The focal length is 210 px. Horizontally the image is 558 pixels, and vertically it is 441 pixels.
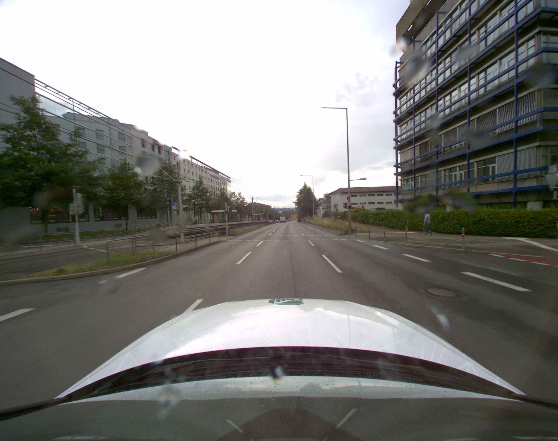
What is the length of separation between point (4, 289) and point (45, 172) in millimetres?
25999

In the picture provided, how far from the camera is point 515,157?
15243mm

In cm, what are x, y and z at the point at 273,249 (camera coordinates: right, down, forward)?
(-50, 152, 1075)

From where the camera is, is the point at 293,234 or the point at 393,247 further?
the point at 293,234

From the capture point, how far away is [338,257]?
26.9ft

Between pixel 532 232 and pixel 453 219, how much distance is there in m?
4.08

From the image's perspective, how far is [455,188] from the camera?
69.8ft

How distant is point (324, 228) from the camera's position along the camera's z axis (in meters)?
28.2

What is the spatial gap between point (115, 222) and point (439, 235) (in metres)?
53.9

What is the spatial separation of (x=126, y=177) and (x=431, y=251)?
42649 millimetres

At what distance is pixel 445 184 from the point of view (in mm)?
21538

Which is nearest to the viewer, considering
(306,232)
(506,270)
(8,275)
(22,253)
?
(506,270)

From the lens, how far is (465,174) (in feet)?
66.1

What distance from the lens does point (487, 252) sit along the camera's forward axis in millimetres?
8892

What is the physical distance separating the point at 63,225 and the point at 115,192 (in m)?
9.45

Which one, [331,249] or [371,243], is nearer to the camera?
[331,249]

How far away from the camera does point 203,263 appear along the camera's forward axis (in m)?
7.52

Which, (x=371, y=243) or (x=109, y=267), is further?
(x=371, y=243)

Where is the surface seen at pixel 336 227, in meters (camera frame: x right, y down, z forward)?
(5.77, 0.89, 22.37)

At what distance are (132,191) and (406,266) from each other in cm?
4069

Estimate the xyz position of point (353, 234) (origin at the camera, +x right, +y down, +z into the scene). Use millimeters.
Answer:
(6181, 1312, 18314)

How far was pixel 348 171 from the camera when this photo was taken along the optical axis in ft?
62.1

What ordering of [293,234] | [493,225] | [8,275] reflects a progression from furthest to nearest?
[293,234] → [493,225] → [8,275]
